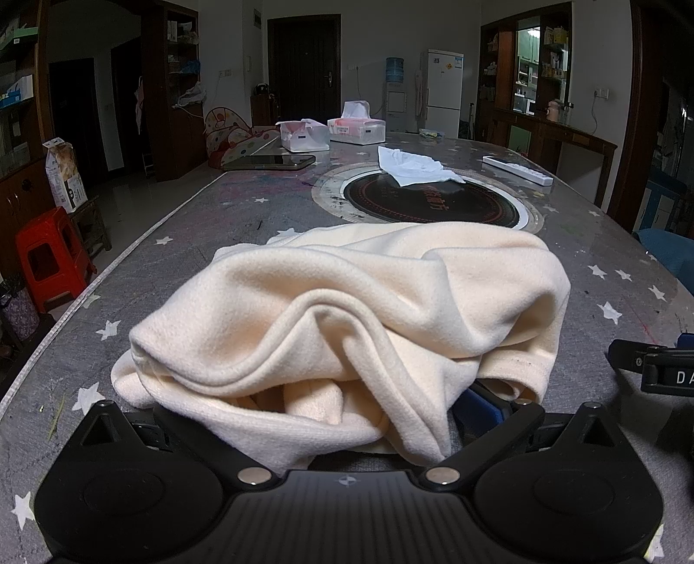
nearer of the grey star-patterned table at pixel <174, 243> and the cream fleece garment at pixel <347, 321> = cream fleece garment
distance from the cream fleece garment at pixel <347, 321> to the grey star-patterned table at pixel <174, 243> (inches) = 11
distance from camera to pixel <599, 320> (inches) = 8
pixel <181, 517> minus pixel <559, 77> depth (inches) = -78
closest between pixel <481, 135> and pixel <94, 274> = pixel <94, 274>
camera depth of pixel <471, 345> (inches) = 4
